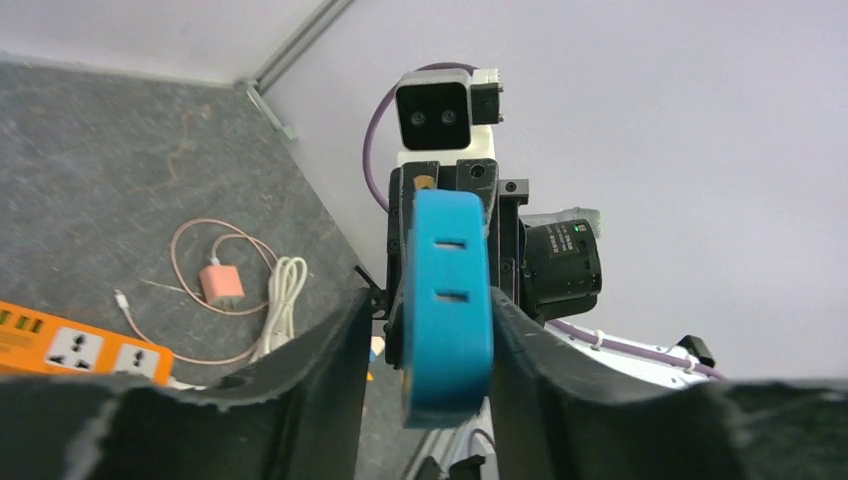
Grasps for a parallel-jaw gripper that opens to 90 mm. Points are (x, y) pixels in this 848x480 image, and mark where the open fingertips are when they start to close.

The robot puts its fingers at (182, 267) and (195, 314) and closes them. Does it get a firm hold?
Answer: No

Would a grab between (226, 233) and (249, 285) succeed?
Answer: No

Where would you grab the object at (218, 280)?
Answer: [[211, 260], [238, 316]]

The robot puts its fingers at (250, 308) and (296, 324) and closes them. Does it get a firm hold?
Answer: Yes

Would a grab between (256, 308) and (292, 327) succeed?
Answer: Yes

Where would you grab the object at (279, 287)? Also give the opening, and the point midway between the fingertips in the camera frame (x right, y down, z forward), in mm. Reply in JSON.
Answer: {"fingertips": [[254, 275], [301, 303]], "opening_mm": 83, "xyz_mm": [-219, 70, 620]}

